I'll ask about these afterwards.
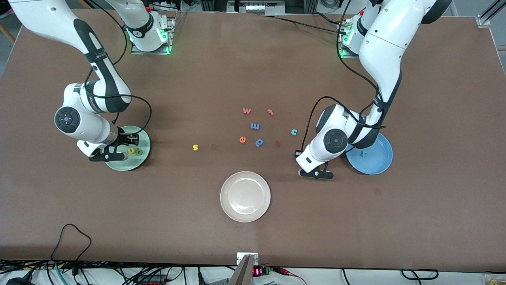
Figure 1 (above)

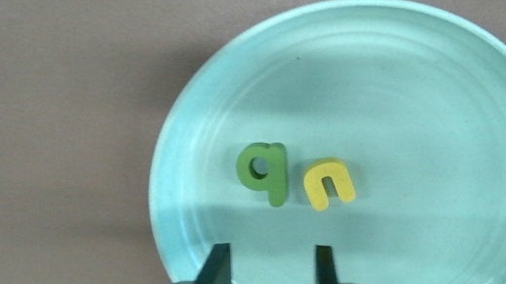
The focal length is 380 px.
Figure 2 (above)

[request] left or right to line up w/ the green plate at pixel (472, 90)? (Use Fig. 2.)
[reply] Right
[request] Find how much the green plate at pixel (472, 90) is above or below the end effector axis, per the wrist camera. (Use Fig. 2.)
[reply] 3.0 inches up
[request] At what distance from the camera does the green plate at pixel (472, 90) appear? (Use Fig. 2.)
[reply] Around 7.0 inches
